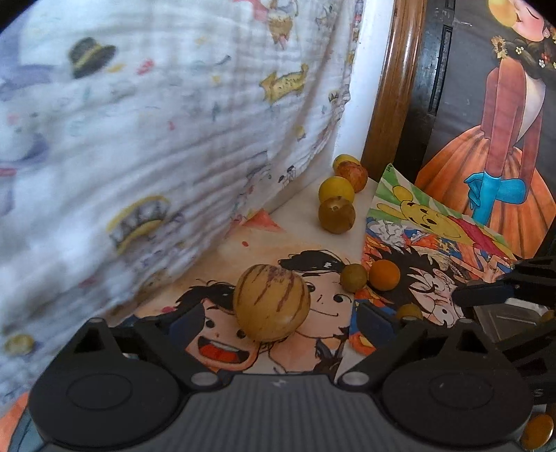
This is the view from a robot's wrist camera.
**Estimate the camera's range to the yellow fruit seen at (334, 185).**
Roughly 14 inches from the viewpoint.

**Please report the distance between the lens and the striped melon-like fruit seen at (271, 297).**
Estimated at 6 inches.

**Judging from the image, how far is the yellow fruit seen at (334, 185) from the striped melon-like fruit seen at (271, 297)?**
Around 10 inches, point to point.

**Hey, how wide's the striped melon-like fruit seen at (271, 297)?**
The striped melon-like fruit seen at (271, 297): about 2 inches.

